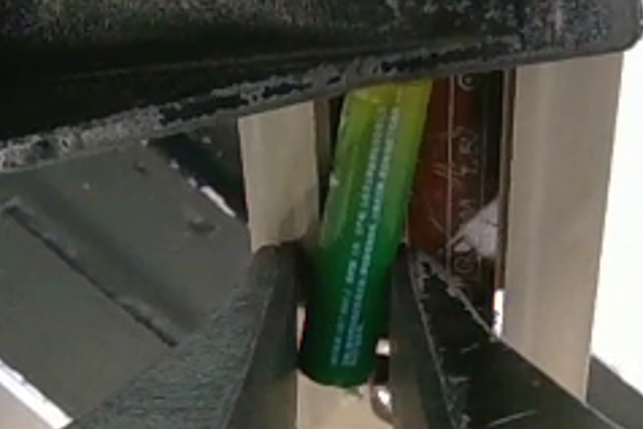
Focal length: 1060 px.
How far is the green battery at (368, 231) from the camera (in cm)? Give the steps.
Real size: about 1.0 cm
Opposite edges: (322, 223), (402, 238)
Apparent size = sqrt((402 - 322)^2 + (238 - 223)^2) = 81 px
Depth = focal length * real size / apparent size = 1060 * 1.0 / 81 = 13.1 cm
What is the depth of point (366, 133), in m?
0.127
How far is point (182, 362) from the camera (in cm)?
9.9
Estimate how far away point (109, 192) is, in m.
0.387
